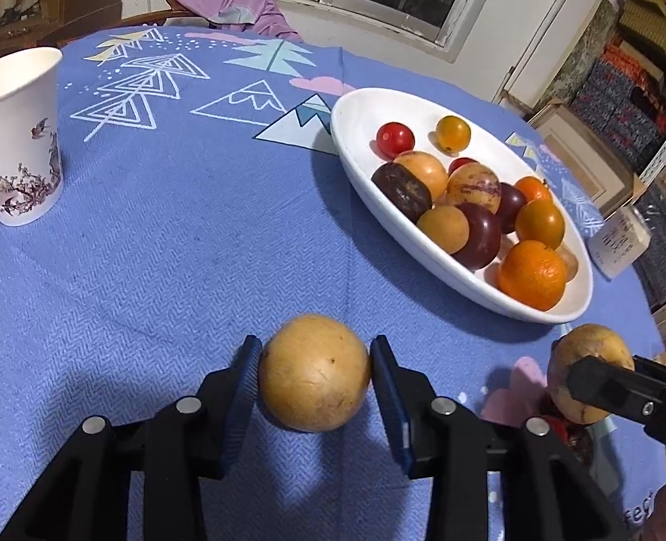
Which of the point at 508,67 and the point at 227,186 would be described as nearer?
the point at 227,186

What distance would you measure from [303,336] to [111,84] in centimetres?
30.3

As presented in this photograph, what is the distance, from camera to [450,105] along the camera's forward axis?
0.427 m

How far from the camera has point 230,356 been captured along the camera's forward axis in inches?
4.98

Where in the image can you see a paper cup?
(11, 139)

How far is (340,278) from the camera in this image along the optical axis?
0.169 m

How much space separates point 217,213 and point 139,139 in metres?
0.095

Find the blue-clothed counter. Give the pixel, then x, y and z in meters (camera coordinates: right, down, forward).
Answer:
(161, 261), at (-0.082, -0.004, 0.140)

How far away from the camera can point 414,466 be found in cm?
6.6

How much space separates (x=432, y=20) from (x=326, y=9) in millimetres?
487

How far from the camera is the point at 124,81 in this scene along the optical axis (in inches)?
8.77

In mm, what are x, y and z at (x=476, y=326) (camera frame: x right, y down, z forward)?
(87, 34, 182)

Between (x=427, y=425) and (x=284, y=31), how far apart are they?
37.30 inches

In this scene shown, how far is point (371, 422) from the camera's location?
5.08 inches

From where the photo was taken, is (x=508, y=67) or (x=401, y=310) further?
(x=508, y=67)

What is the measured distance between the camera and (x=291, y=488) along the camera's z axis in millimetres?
102

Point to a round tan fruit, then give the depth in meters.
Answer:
(314, 372), 0.098 meters

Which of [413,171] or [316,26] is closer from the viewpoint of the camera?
[413,171]

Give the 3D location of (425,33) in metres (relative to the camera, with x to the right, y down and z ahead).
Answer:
(0.430, -1.044, 1.112)

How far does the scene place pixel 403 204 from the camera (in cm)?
17.2
